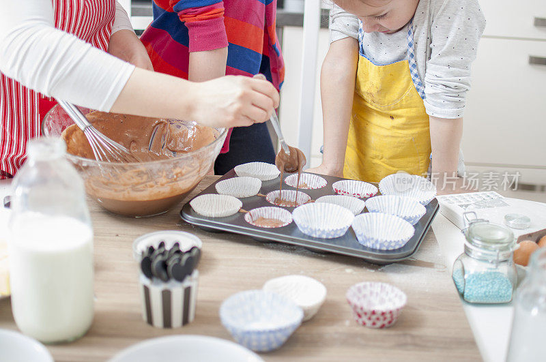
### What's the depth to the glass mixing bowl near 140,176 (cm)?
96.0 centimetres

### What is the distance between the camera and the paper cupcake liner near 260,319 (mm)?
798 millimetres

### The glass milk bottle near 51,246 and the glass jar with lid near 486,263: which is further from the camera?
The glass jar with lid

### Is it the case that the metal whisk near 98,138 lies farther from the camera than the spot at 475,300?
Yes

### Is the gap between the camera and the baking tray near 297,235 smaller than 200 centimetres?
Yes

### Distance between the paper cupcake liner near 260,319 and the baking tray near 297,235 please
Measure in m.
0.178 metres

